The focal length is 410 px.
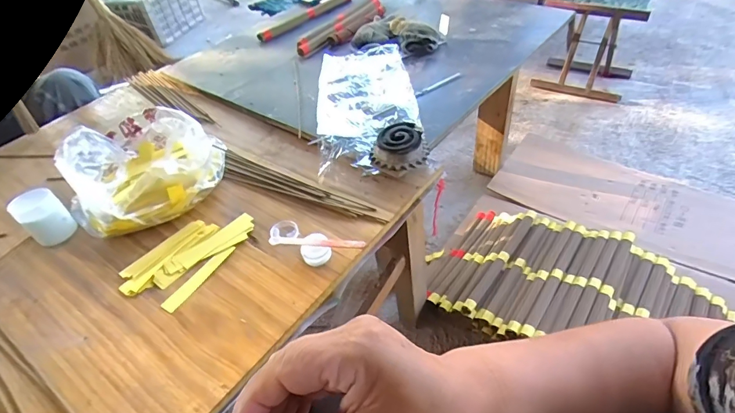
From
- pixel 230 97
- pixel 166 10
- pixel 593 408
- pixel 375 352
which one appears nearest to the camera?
pixel 375 352

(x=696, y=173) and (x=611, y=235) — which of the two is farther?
(x=696, y=173)

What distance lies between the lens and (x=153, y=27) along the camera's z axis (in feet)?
7.291

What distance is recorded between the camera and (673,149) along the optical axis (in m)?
1.211

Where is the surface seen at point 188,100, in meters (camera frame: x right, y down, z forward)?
(-0.375, -0.222, 0.869)

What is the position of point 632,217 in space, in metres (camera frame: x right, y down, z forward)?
(0.672, 0.029, 1.051)

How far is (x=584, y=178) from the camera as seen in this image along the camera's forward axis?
1.141 metres

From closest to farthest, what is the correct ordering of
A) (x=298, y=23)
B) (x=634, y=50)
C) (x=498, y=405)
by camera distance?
1. (x=498, y=405)
2. (x=298, y=23)
3. (x=634, y=50)

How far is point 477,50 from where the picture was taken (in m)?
0.863

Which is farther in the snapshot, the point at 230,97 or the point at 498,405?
the point at 230,97

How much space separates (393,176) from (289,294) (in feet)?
0.766

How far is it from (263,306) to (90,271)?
0.260 metres

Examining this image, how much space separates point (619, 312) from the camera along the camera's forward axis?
75.8 centimetres

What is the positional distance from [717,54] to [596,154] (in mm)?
830

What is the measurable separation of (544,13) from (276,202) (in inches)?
30.57

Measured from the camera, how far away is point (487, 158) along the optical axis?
1197 mm

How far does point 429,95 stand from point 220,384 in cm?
56.7

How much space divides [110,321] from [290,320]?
22.0 cm

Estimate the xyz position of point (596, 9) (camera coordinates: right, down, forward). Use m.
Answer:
(0.738, -0.635, 1.336)

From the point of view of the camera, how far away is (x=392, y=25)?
964mm

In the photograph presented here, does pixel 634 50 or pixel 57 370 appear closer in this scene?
pixel 57 370

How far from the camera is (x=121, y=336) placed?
0.479 m

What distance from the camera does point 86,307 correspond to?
20.26 inches
